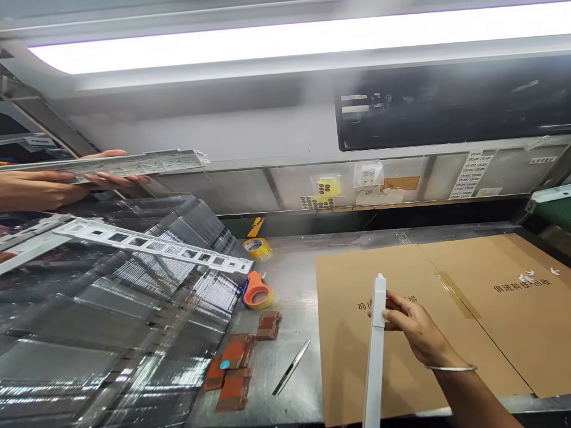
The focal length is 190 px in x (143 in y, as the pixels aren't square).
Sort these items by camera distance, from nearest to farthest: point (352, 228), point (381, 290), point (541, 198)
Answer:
1. point (381, 290)
2. point (541, 198)
3. point (352, 228)

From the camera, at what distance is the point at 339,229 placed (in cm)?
154.6

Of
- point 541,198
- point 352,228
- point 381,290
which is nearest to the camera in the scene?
point 381,290

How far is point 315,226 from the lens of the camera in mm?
1818

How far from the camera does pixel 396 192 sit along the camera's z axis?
2.158 ft

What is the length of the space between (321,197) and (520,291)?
807 millimetres

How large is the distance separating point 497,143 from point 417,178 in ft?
0.893

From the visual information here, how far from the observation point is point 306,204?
2.560 ft

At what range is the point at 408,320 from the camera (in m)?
0.216

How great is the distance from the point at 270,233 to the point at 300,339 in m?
1.551

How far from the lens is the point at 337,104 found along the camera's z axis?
0.507 meters

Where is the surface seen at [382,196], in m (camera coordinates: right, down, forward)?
(0.379, -0.096, 0.681)

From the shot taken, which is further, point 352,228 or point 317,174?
point 352,228

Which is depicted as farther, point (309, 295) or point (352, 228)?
point (352, 228)

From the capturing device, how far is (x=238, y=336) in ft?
1.875

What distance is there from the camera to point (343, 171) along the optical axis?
24.59 inches

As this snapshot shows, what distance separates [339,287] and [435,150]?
69.7 centimetres

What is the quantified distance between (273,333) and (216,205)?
626mm

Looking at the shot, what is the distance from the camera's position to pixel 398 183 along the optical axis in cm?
64.3

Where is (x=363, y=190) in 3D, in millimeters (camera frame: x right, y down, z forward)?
(297, -123, 678)

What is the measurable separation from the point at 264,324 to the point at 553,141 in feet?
3.859

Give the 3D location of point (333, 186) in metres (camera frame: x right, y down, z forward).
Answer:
(0.174, -0.135, 0.664)

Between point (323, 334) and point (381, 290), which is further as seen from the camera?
point (323, 334)
